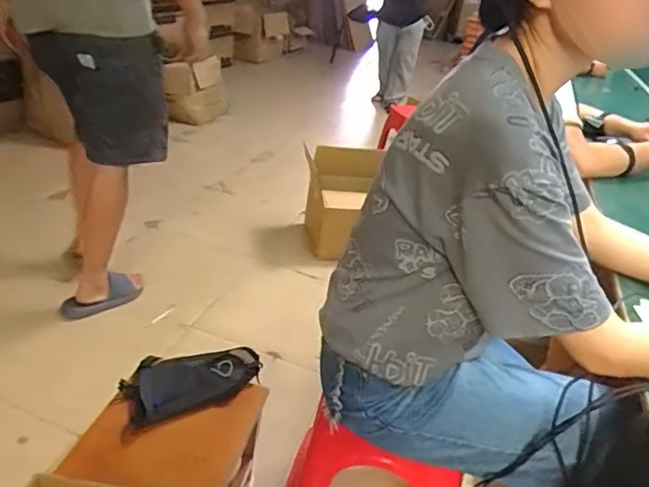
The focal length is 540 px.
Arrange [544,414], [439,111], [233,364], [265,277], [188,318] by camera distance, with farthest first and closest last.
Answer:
[265,277]
[188,318]
[233,364]
[544,414]
[439,111]

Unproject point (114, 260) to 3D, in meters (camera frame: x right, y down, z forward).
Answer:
(-0.775, 0.063, 1.988)

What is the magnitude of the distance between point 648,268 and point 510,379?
12.25 inches

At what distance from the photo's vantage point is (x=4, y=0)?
147.2 cm

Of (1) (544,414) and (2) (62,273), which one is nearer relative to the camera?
(1) (544,414)

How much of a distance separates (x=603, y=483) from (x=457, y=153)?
2.215ft

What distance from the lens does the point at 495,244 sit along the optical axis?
0.660m

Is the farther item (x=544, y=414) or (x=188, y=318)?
(x=188, y=318)

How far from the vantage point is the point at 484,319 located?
721 millimetres

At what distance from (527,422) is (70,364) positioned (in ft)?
4.136

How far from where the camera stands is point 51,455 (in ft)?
4.377

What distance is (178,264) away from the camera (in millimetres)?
2078

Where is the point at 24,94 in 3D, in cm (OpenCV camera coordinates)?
(-136.0, -67.5, 244.1)

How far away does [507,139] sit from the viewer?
59.8 centimetres

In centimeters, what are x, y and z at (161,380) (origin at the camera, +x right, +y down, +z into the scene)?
(-36.6, 30.7, 120.7)

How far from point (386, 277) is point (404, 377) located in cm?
15.6

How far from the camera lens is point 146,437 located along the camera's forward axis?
105.6 centimetres

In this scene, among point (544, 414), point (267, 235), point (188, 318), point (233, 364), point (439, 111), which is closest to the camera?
point (439, 111)

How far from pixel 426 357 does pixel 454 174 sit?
290 millimetres

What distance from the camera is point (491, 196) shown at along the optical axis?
2.074 ft

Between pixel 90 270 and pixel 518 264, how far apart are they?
155.4 cm

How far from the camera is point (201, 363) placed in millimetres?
1245

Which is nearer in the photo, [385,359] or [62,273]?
[385,359]
